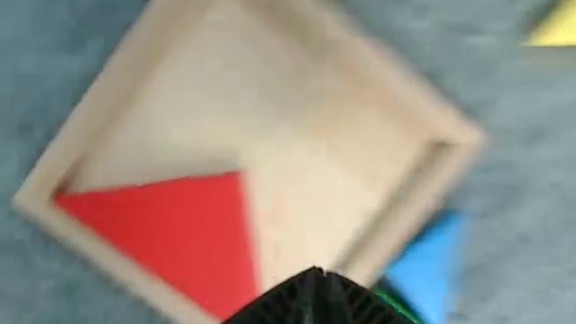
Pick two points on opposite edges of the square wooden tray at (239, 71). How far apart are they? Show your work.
True size ≈ 11.9 cm
Opposite edges: (112, 56), (391, 255)
Size in the image = sqrt((391 - 112)^2 + (255 - 56)^2) = 343 px
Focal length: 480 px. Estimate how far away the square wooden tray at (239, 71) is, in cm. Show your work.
Distance from the camera = focal length * true size / size in the image = 480 * 11.9 / 343 = 16.7 cm
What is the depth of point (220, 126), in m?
0.17
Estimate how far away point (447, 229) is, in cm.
17.5
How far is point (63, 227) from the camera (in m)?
0.17
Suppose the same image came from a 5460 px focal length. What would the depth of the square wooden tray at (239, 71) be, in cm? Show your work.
Distance from the camera = focal length * true size / size in the image = 5460 * 11.9 / 343 = 189.4 cm
